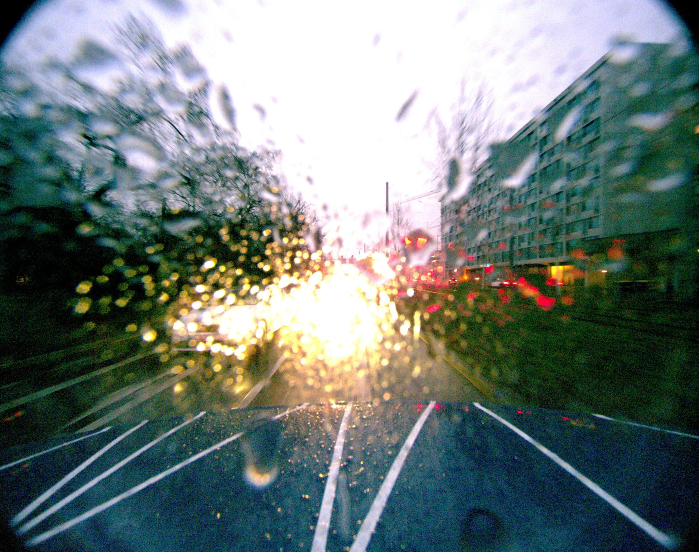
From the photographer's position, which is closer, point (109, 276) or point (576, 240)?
point (109, 276)

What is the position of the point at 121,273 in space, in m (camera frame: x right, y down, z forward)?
(-9.22, -0.21, 9.85)

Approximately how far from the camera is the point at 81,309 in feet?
27.2

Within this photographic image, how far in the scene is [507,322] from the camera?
815 cm

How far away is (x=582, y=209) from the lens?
3747 centimetres

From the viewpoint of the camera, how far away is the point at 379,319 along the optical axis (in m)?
9.45

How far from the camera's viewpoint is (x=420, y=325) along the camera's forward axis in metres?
7.52

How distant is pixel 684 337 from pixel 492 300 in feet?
29.1

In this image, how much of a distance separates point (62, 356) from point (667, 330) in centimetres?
1557

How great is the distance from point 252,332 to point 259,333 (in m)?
0.40

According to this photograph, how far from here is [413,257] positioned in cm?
5756

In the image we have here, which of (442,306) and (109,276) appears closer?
(109,276)

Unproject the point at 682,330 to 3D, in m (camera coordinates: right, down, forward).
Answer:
(9.38, 1.45, 6.94)

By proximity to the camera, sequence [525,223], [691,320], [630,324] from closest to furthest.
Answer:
[630,324]
[691,320]
[525,223]

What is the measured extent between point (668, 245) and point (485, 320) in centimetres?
3445

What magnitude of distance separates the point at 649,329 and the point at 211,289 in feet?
65.0

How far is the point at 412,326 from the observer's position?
290 inches

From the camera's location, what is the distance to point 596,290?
3869cm

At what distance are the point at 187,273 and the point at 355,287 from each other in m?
9.00

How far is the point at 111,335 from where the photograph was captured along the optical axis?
7444mm

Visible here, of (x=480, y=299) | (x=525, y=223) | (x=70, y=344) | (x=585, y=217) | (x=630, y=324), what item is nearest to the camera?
(x=70, y=344)

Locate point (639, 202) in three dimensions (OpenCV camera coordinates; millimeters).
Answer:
(40032, -10600, 34041)

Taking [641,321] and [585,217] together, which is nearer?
[641,321]
